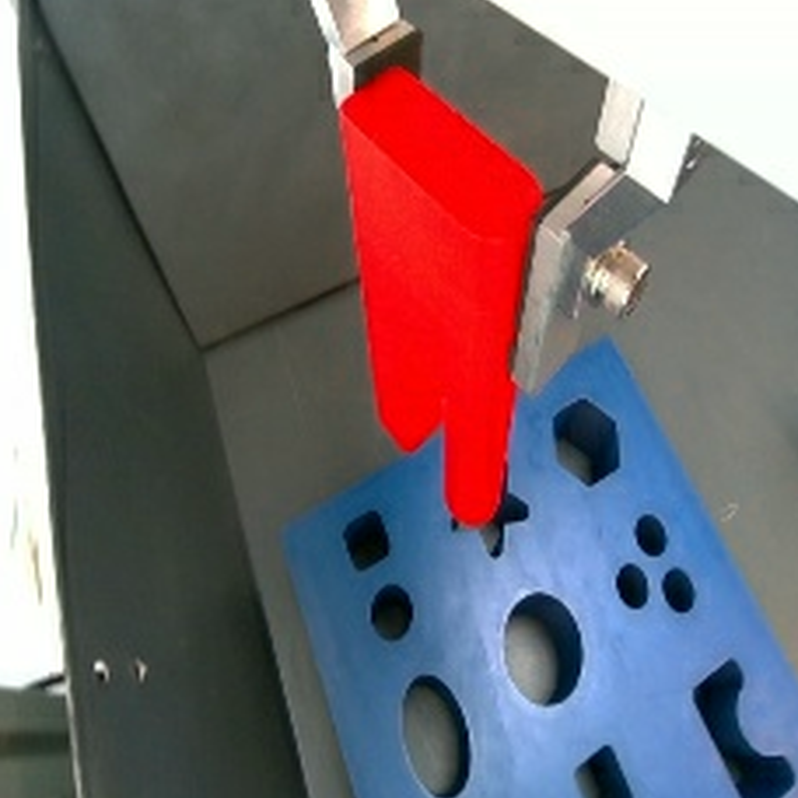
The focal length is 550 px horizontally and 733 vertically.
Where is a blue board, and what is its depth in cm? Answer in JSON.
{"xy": [670, 701], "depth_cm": 28.6}
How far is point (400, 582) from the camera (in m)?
0.30
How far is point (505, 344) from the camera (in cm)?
13.0
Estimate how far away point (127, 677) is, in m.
0.22
